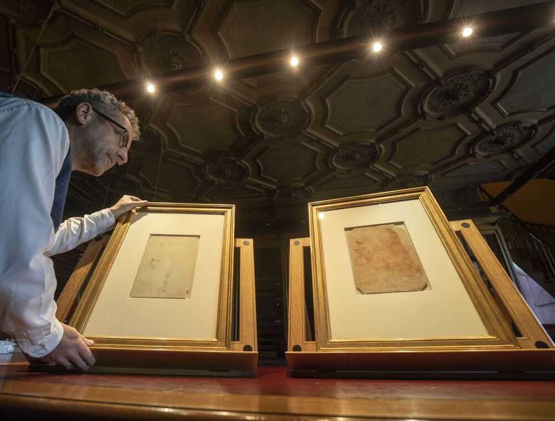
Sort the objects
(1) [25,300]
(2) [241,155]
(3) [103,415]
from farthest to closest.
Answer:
(2) [241,155] → (1) [25,300] → (3) [103,415]

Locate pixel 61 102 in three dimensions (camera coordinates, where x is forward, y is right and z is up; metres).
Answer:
(1.42, -1.21, 0.60)

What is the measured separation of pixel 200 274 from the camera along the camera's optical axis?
113 centimetres

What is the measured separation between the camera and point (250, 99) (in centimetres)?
420

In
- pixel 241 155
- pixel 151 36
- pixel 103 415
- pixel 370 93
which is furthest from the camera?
pixel 241 155

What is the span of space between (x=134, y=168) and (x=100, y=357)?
17.2ft

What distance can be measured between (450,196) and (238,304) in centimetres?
717

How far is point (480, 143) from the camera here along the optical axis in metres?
5.11

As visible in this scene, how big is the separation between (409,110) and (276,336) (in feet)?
16.3

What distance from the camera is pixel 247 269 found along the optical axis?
3.77 ft

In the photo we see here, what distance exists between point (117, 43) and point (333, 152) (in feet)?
12.9

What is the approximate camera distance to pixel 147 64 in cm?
358

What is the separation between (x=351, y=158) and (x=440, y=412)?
547cm

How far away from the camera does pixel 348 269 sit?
42.3 inches

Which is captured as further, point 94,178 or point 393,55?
point 94,178

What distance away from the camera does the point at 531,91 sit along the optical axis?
4.18m

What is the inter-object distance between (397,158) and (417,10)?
9.60ft

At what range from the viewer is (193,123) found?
4582 mm

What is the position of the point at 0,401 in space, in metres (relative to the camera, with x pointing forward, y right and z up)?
(0.41, -0.44, -0.31)

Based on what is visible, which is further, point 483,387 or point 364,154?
point 364,154

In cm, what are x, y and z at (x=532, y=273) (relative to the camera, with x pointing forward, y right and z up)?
(588, 587, -145)

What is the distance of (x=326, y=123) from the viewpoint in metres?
4.67

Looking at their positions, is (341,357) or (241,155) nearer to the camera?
(341,357)
